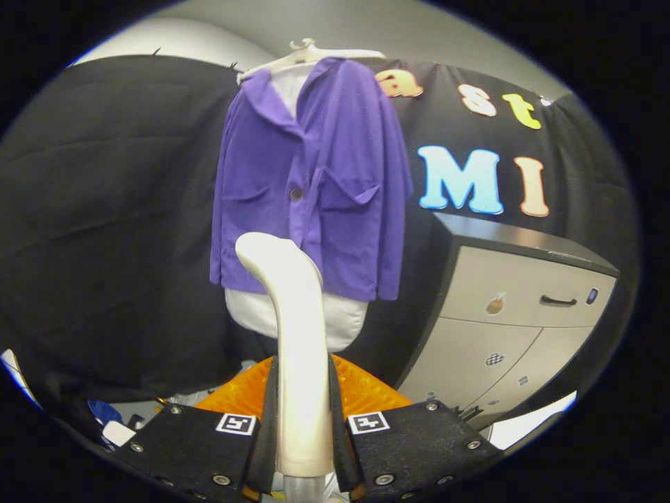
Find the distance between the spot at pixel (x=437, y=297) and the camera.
about 13.8 in

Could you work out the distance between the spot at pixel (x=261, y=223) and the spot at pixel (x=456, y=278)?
about 14.1 in

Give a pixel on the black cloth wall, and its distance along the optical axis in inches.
(x=113, y=230), 21.3 in

